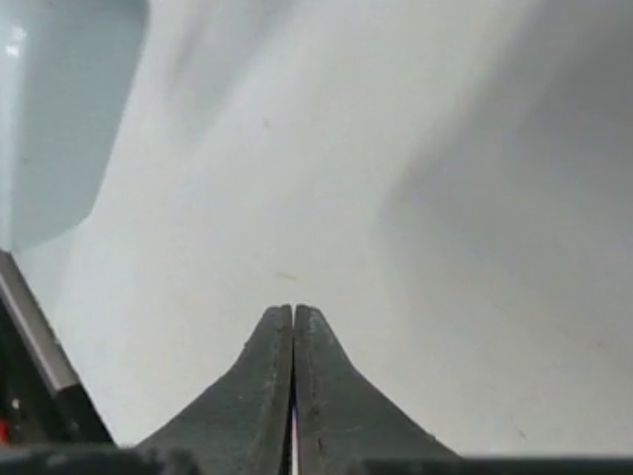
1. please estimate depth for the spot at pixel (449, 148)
Roughly 0.171 metres from the viewpoint.
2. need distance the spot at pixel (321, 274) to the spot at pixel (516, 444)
Approximately 0.071 metres.
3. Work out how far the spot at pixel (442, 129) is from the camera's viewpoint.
I'd estimate 0.172 metres.
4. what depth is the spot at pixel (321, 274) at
Around 0.208 metres.
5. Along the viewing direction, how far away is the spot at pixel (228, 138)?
Close to 0.232 metres.
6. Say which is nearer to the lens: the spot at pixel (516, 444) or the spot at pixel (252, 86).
It looks like the spot at pixel (516, 444) is nearer.
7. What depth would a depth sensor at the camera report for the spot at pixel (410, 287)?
I'd estimate 0.185 metres.
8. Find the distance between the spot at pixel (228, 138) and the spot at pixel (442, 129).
Close to 0.083 metres.
